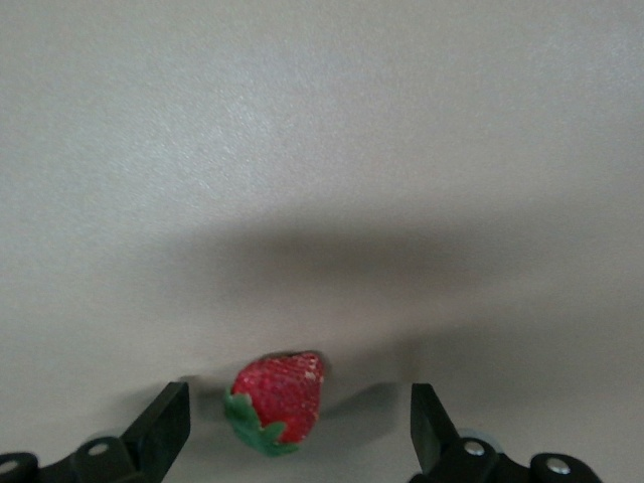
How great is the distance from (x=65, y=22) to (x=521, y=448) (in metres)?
0.233

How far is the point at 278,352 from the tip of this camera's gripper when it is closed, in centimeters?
2.8

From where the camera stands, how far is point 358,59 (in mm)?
136

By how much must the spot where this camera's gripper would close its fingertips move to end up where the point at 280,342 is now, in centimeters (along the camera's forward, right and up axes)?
(-1.6, -0.7, 2.6)

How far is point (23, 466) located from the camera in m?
0.097

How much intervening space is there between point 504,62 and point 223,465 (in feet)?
0.609

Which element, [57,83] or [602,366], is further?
[602,366]

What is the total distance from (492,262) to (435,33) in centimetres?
8.5

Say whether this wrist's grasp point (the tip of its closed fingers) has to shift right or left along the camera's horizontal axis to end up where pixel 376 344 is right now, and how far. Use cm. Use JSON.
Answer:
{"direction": "right", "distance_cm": 3.0}

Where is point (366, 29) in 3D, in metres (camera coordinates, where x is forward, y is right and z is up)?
(0.135, 0.014, 0.075)

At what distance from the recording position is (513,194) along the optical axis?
5.71 inches

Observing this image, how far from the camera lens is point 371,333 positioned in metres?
0.149

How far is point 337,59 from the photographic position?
136 mm

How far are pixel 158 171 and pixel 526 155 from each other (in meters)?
0.134

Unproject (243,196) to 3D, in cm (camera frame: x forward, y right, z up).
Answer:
(14.0, -2.9, 1.8)

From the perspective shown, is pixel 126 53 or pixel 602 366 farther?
pixel 602 366

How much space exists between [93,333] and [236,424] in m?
0.063

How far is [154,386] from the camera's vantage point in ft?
0.484

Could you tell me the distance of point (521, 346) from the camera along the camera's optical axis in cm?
15.3

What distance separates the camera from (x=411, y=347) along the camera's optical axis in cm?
15.1

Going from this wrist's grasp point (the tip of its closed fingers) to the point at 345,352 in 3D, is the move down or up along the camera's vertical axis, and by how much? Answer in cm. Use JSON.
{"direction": "up", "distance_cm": 2.1}

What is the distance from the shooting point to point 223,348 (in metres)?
0.147

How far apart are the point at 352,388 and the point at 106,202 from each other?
4.51 inches

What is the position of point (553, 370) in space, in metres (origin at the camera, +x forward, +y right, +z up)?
(0.156, 0.092, -0.050)
